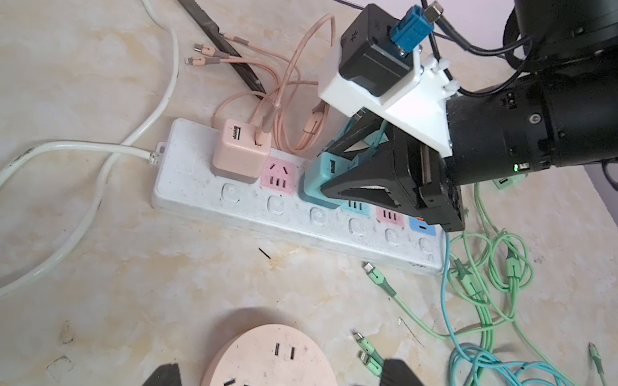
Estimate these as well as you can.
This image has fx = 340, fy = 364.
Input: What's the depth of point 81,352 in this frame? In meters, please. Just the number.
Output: 0.216
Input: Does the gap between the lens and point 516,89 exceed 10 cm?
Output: Yes.
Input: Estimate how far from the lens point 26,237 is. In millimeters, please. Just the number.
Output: 226
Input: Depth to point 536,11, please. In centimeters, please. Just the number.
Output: 19.4
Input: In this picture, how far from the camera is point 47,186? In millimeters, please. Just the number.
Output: 246
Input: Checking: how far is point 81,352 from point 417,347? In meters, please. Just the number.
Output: 0.293
